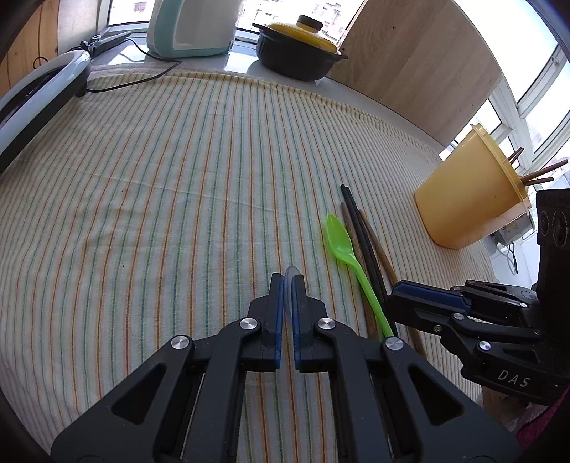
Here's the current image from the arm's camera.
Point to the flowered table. I can't tell, because I don't see any flowered table.
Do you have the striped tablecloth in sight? Yes.
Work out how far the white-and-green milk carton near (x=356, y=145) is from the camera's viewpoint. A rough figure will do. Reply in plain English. I can't tell, because I don't see any white-and-green milk carton.
